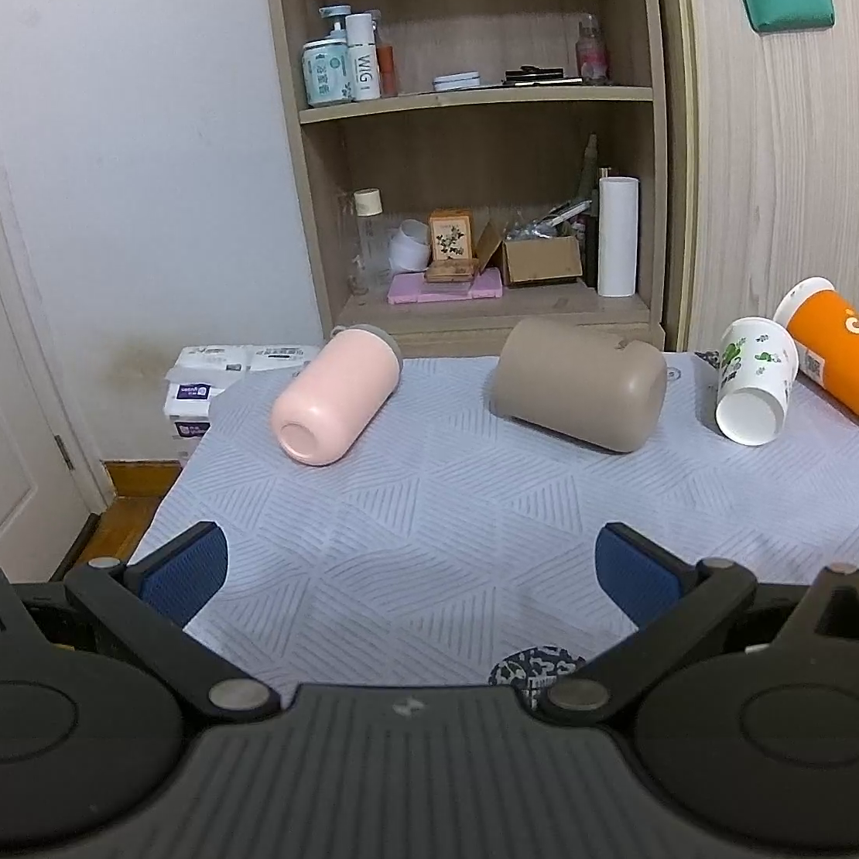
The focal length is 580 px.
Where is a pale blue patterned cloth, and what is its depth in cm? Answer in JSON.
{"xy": [436, 534], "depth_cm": 33.3}
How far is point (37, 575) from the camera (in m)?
1.190
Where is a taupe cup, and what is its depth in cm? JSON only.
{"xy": [580, 395], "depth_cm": 36.0}
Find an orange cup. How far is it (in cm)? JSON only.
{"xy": [848, 363], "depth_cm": 35.8}
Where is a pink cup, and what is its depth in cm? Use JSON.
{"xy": [335, 404], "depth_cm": 38.4}
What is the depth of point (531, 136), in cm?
89.7
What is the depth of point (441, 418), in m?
0.438
